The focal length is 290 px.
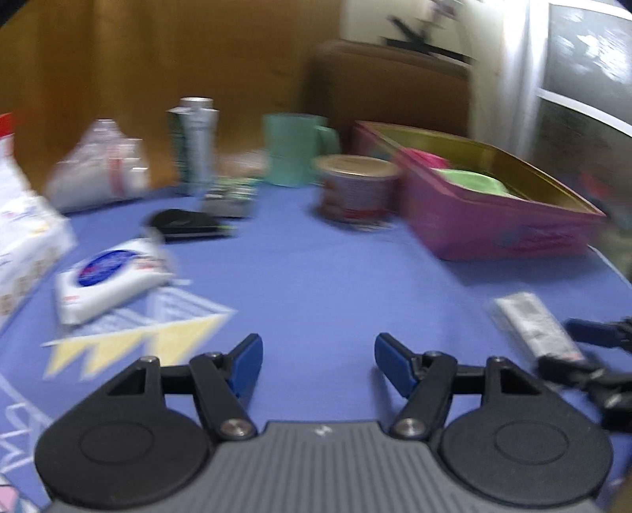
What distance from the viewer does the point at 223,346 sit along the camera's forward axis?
0.164 m

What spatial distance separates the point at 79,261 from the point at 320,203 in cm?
26.3

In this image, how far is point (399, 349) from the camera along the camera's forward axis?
118 mm

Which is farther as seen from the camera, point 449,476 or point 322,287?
point 322,287

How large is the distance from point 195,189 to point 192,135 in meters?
0.072

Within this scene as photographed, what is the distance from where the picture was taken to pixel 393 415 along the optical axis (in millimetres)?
136

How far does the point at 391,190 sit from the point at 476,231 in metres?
0.102

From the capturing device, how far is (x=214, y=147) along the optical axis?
1.400 feet

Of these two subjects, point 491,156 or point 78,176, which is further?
point 491,156

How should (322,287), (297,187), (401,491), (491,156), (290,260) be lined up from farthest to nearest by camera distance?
(491,156) → (297,187) → (290,260) → (322,287) → (401,491)

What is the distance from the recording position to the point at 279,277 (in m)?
0.219

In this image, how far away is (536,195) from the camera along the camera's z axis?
0.404m

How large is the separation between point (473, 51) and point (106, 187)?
72.9 centimetres

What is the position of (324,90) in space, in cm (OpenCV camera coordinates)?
(0.1, -29.0, 40.8)

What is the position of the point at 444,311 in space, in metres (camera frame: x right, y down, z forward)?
(0.087, 0.029, 0.198)

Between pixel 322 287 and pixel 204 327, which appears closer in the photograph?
pixel 204 327

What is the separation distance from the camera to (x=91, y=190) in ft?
0.959

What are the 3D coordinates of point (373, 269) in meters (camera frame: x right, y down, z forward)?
(0.040, -0.001, 0.235)

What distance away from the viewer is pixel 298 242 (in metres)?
0.260

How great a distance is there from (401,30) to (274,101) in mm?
275

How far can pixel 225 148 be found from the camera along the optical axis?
43.5cm

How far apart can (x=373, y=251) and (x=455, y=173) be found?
15.2 cm

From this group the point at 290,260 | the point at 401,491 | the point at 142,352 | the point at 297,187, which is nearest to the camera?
the point at 401,491
